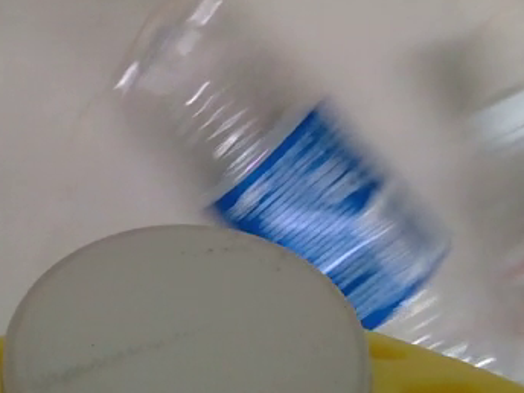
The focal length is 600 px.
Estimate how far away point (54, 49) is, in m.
0.266
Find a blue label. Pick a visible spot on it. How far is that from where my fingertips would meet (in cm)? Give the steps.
Where the fingertips would meet: at (184, 359), depth ≈ 9.4 cm
Blue label: at (317, 197), depth ≈ 22.0 cm
Ahead = object depth - fingertip depth = 22.0 - 9.4 = 12.6 cm
Right of the fingertips ≈ 5.1 cm
Down from the fingertips ≈ -1.2 cm
Distance = √(ahead² + right² + down²) = √(12.6² + 5.1² + (-1.2)²) = 13.6 cm
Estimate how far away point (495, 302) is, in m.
0.280
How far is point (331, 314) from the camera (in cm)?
6.8
